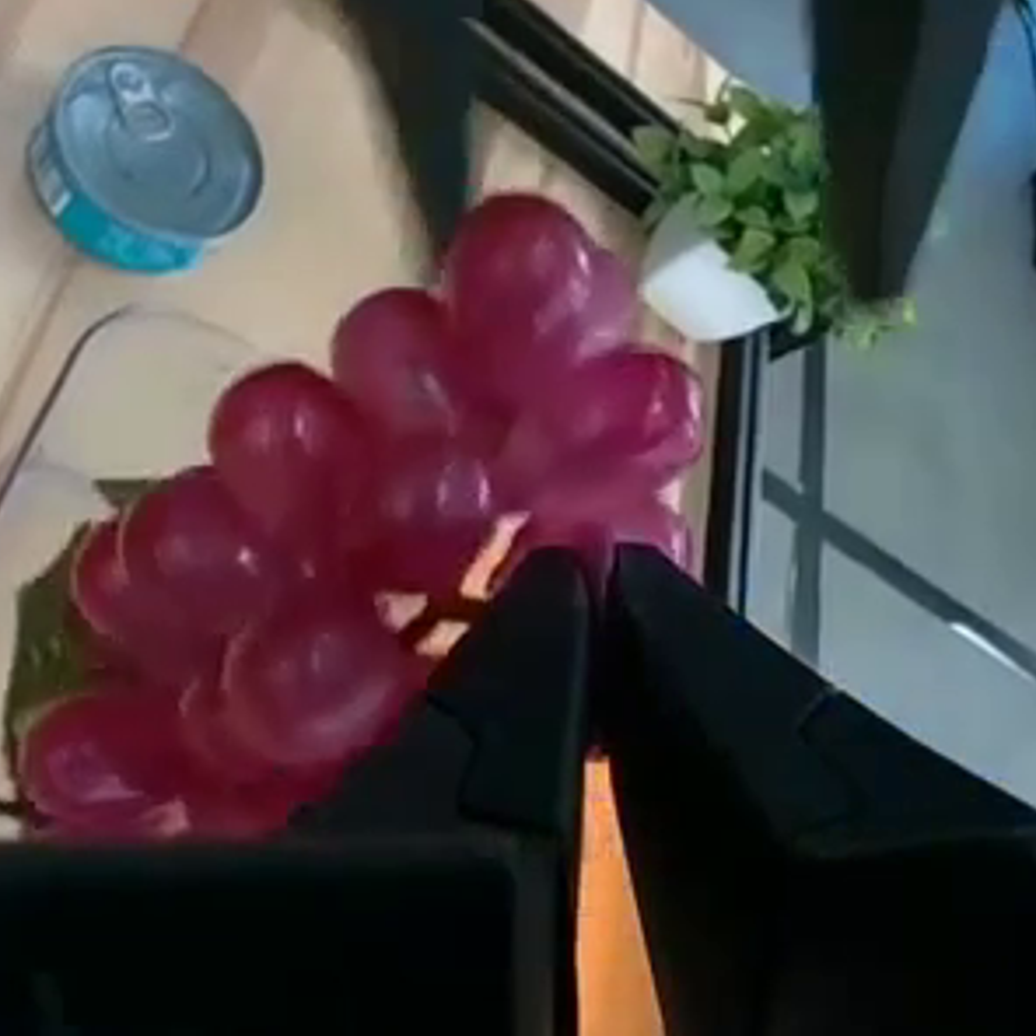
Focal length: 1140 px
Question: How wide is the can where the fingers would close on it?
1) 6.3 in
2) 3.1 in
Answer: 2)

Question: How far off is the can from whoever took this picture?
1) 6.8 in
2) 27.0 in
3) 17.0 in
4) 10.7 in
Answer: 3)

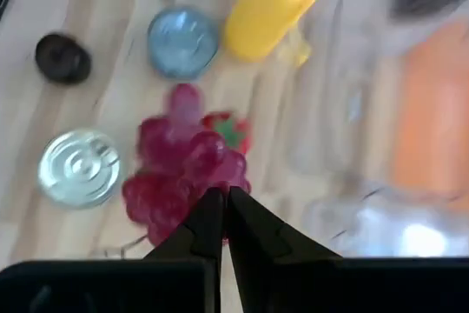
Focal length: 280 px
Question: How far off is the can at (79, 166) from whoever took this picture?
1) 11.4 in
2) 25.0 in
3) 5.2 in
Answer: 1)

